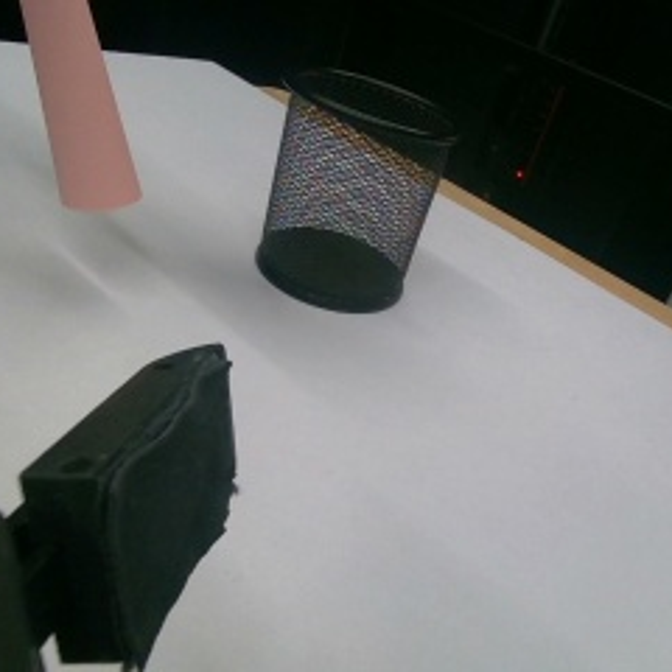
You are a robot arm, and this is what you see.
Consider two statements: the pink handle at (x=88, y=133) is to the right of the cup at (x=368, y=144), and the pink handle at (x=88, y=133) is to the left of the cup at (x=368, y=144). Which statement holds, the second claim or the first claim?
The second claim.

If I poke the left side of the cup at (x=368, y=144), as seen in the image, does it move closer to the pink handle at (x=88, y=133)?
No.

